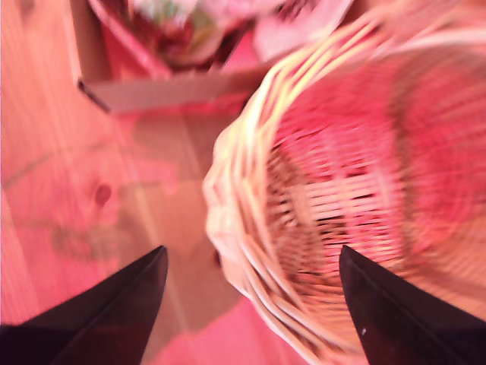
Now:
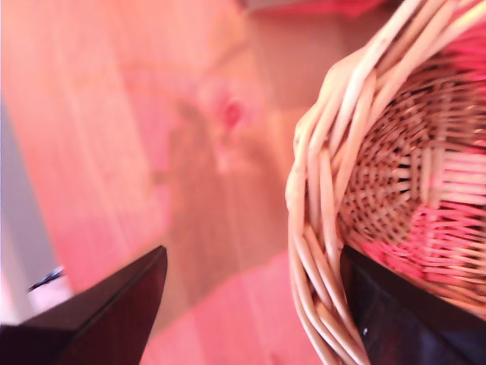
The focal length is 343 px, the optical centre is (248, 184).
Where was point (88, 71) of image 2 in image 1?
out of view
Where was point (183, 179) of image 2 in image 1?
[56, 254]
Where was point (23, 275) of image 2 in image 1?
out of view
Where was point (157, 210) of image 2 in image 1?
[30, 287]
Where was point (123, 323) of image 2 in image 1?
on the gripper
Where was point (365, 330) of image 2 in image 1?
on the gripper
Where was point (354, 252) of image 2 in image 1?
on the gripper
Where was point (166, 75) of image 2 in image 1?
[40, 164]
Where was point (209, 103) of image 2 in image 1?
[81, 184]
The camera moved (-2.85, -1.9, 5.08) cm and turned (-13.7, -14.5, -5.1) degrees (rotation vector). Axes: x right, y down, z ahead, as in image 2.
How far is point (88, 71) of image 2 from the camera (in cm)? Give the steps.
In image 1: out of view, so can't triangulate
Depth by eye: about 22.2 cm
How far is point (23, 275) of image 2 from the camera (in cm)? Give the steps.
In image 1: out of view, so can't triangulate
Depth by eye: about 25.4 cm
